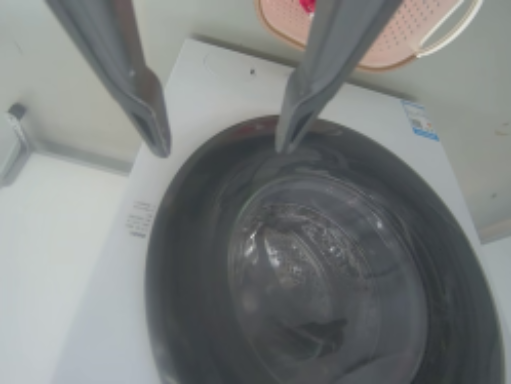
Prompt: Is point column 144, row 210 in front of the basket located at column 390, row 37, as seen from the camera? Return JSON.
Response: {"value": true}

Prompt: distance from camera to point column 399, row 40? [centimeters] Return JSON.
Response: {"value_cm": 44.2}

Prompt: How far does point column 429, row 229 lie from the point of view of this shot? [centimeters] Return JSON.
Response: {"value_cm": 42.0}

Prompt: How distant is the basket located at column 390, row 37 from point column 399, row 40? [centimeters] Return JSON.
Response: {"value_cm": 1.6}

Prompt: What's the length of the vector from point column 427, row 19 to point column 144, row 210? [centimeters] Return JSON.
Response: {"value_cm": 51.5}

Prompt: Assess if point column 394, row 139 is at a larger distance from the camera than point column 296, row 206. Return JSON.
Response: {"value": true}

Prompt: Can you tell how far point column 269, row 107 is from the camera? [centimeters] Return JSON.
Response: {"value_cm": 48.5}

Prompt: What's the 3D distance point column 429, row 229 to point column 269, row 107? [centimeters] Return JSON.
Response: {"value_cm": 31.9}

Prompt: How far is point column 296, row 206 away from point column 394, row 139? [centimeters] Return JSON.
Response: {"value_cm": 27.7}

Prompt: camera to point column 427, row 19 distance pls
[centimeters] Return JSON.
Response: {"value_cm": 41.5}

